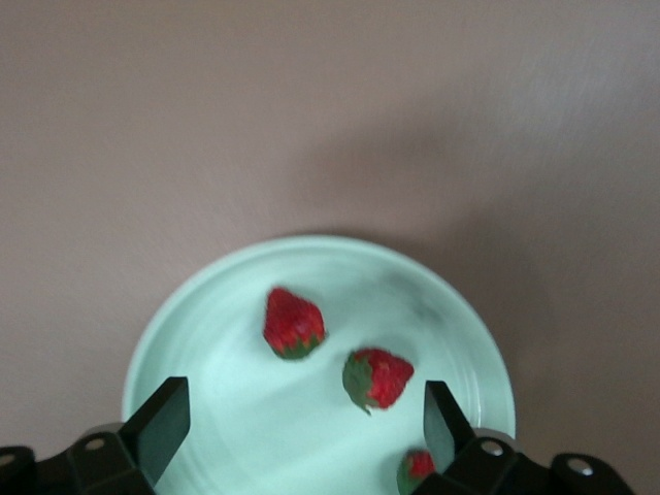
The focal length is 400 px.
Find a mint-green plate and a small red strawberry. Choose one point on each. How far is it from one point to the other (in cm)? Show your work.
Mint-green plate: pixel (278, 428), depth ≈ 22.4 cm
Small red strawberry: pixel (294, 330), depth ≈ 19.6 cm
Difference across the image ≈ 6.2 cm
Depth difference = 22.4 - 19.6 = 2.8 cm
Straight-line distance = sqrt(difference across the image^2 + depth difference^2) = sqrt(6.2^2 + 2.8^2) = 6.8 cm
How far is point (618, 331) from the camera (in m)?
0.22
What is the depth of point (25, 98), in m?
0.21
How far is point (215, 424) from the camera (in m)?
0.22
